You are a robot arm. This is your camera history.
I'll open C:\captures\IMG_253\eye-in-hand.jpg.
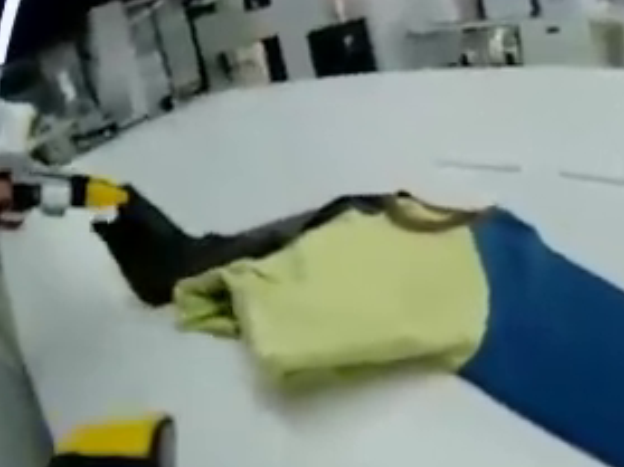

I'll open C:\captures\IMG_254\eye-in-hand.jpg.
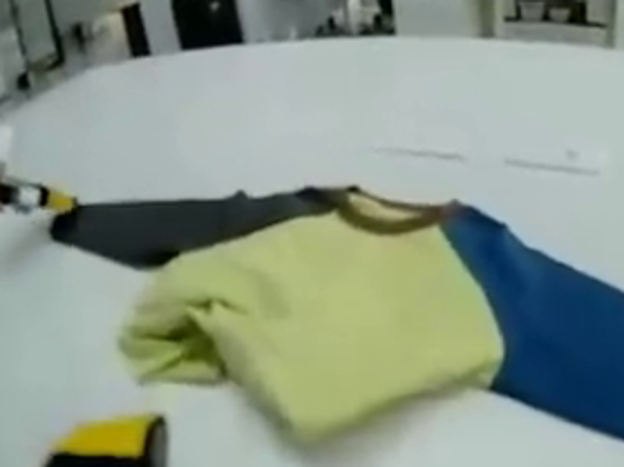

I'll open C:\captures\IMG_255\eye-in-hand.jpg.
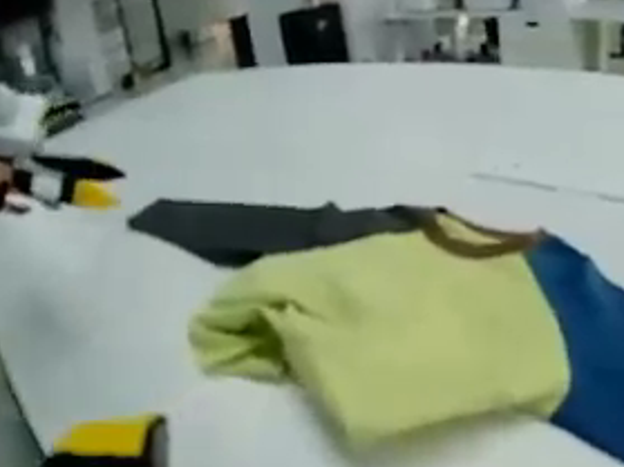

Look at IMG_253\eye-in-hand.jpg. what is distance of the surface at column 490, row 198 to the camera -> It's roughly 49.1 cm from the lens.
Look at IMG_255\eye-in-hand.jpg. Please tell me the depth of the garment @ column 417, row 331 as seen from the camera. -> Its depth is about 31.9 cm.
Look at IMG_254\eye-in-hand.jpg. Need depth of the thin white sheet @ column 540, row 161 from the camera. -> 49.3 cm.
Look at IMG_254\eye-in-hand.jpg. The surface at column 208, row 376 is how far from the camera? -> The surface at column 208, row 376 sits about 35.5 cm away.
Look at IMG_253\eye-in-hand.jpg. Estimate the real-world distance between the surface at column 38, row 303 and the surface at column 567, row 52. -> They're about 247.2 cm apart.
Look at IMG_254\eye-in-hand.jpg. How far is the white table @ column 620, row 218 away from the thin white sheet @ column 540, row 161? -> Just about 13.4 cm.
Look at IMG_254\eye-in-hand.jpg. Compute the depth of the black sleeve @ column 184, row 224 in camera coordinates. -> It's about 54.7 cm away.
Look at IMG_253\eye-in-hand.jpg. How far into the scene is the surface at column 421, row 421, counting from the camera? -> Roughly 27.2 cm from the viewpoint.
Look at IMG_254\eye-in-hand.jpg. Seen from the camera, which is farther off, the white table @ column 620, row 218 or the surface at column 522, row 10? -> The surface at column 522, row 10, it's more distant.
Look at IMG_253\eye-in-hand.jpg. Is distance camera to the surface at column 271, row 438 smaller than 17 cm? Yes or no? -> No
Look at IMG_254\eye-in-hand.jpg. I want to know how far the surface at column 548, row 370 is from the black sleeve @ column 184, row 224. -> Around 42.2 cm.
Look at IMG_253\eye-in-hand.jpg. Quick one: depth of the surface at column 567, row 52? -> It's roughly 204.7 cm from the lens.
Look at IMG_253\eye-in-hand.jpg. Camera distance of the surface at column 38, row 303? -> Looks like 61.1 cm.
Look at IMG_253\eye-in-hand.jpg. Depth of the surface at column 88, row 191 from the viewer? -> Estimated at 45.1 cm.
